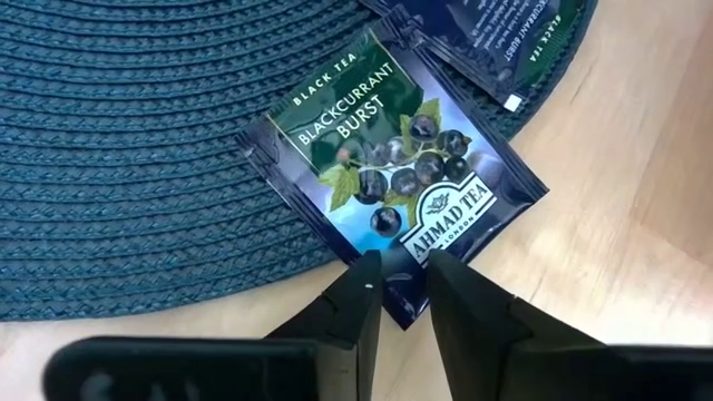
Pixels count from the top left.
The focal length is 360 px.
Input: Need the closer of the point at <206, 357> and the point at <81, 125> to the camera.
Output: The point at <206, 357>
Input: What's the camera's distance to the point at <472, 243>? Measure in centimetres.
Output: 11.0 centimetres
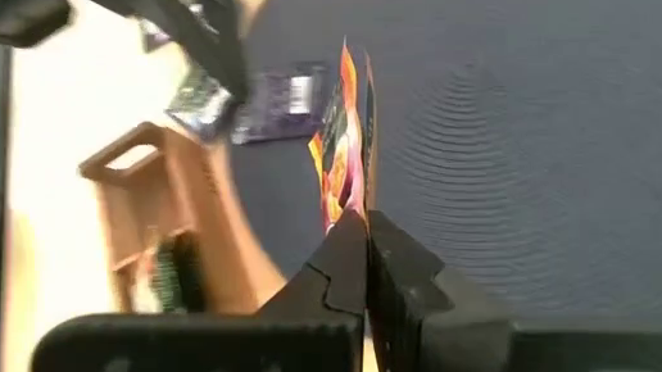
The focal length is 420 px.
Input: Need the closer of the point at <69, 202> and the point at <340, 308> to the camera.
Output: The point at <340, 308>
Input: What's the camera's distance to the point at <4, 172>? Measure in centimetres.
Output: 43.0 centimetres
